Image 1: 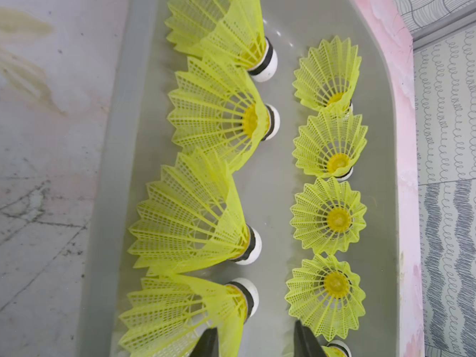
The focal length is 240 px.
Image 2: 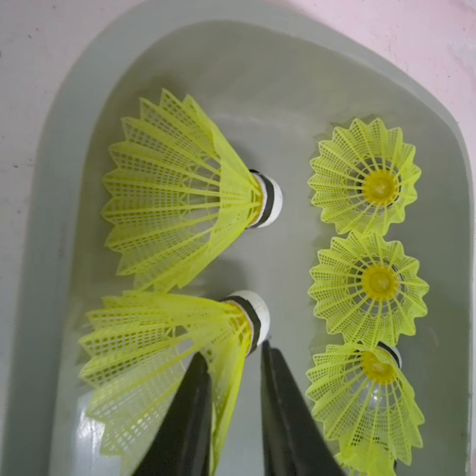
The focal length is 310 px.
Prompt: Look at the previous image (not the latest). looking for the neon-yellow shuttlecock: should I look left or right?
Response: right

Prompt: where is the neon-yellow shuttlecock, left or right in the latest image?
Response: right

